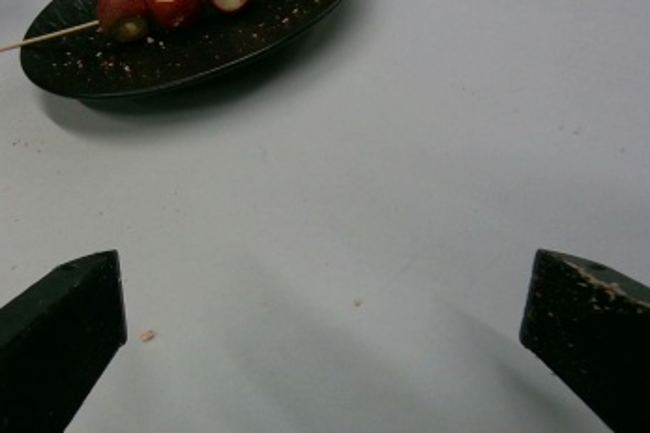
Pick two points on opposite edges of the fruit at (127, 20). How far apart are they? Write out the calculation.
Physical span ≈ 2.6 cm
Opposite edges: (98, 20), (145, 20)
Span in the image = 145 - 98 = 47 px
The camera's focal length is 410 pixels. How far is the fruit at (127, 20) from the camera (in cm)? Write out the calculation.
Distance = focal length * physical span / span in the image = 410 * 2.6 / 47 = 22.7 cm
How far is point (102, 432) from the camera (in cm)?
11.7
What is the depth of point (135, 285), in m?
0.15
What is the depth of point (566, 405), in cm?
9.7
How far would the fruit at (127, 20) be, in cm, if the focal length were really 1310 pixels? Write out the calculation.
Distance = focal length * physical span / span in the image = 1310 * 2.6 / 47 = 72.5 cm
